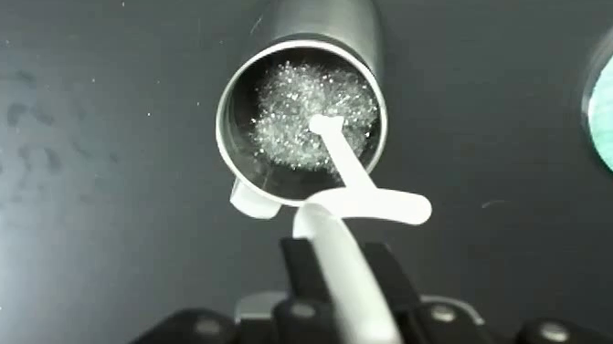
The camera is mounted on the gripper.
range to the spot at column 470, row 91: 22 inches
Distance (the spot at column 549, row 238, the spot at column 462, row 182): 4 inches
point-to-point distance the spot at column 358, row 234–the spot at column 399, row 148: 4 inches
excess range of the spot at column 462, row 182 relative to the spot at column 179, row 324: 19 inches
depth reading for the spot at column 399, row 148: 23 inches
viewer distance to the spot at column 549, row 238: 24 inches
